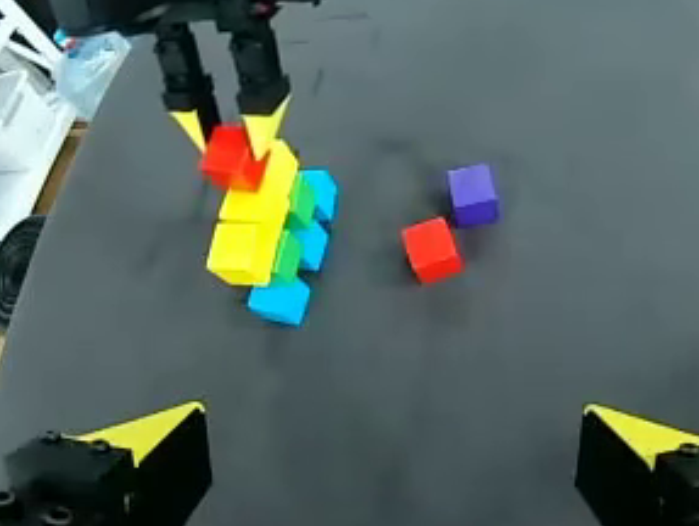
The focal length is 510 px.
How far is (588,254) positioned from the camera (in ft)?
1.074

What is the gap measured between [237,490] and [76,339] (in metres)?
0.217

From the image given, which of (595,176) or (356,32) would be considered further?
(356,32)

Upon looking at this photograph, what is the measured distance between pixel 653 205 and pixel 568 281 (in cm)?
8.9

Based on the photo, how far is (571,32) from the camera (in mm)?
399

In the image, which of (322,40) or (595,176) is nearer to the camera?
(595,176)

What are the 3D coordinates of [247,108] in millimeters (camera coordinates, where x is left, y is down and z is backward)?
(56, -83, -266)

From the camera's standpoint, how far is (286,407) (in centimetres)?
35.2

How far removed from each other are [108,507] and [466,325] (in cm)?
29.2

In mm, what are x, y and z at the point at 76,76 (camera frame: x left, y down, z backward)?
(837, -541, -1320)

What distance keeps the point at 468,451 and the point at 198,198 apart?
1.019 feet

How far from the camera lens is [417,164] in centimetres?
39.4

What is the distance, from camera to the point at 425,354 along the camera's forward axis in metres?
0.338

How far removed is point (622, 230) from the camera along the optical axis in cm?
32.5

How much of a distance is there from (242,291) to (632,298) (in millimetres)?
288

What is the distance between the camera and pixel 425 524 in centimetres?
29.5

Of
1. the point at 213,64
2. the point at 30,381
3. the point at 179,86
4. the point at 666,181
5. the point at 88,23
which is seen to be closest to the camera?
the point at 88,23

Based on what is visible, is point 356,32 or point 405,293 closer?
point 405,293

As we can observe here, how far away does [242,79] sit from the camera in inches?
10.13

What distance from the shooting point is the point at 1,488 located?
0.395 m

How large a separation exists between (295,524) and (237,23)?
30.8 centimetres

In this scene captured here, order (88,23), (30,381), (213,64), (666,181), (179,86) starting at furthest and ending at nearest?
(213,64)
(30,381)
(666,181)
(179,86)
(88,23)

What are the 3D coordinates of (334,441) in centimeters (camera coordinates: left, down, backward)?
(1.1, 12.1, -33.3)
